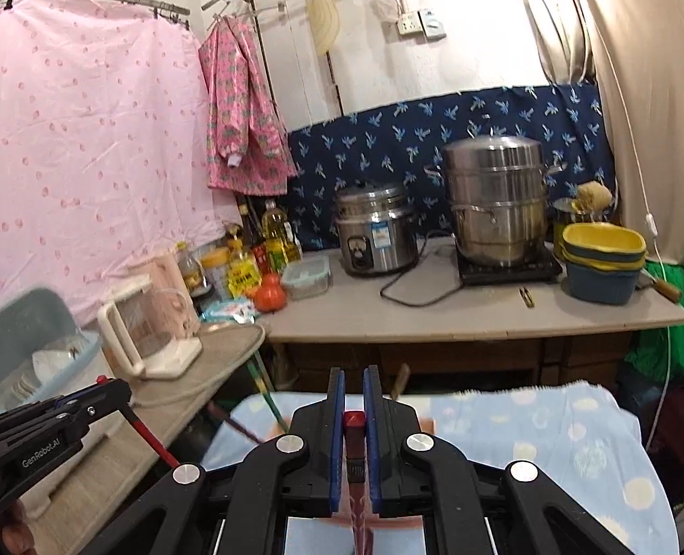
Query: What's the depth of the spot at (70, 269) in this frame?
a: 64.6 cm
b: 43.2 cm
c: 144.4 cm
d: 96.6 cm
Result: a: 64.6 cm
Query: How far does the camera sit from the spot at (97, 343)?
a: 49.2 cm
b: 101.7 cm
c: 210.1 cm
d: 434.0 cm
Result: a: 49.2 cm
Query: What's the depth of the spot at (99, 279) in this frame?
a: 136.3 cm
b: 39.5 cm
c: 73.4 cm
Result: c: 73.4 cm
